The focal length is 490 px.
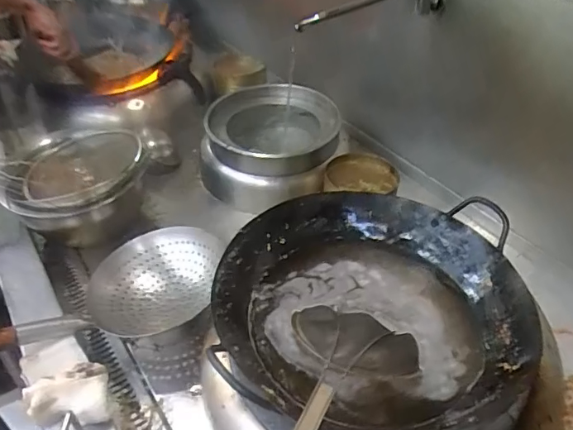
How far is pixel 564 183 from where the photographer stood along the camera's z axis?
117.4cm

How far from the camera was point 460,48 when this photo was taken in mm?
1004

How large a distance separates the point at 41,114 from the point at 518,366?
1335mm

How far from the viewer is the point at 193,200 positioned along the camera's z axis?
1.144 meters

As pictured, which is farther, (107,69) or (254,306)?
(107,69)

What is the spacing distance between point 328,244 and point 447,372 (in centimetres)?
28.6

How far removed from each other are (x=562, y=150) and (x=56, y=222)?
111.6 centimetres

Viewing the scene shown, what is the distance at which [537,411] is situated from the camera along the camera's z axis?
639 millimetres

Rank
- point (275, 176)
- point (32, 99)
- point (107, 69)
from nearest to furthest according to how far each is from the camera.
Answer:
point (275, 176) < point (32, 99) < point (107, 69)

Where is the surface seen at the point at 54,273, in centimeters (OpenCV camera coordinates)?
(-45.5, 11.5, 96.1)

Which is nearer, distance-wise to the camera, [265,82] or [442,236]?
[442,236]

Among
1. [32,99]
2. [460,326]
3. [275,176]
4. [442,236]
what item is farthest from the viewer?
[32,99]

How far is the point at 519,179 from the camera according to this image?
123.7 centimetres

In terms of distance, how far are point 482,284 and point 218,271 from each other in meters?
0.402

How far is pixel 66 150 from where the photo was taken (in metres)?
1.061

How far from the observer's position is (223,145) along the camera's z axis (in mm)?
1069

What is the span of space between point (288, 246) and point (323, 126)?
0.464 meters

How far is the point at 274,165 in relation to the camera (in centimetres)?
104.9

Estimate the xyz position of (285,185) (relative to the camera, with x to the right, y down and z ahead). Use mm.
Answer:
(-2, -66, 1104)

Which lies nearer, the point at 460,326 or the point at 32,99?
the point at 460,326

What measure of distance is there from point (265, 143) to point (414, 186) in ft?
1.241

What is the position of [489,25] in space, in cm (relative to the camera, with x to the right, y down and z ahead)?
(38.3, -35.9, 92.5)

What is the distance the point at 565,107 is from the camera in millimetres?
1077
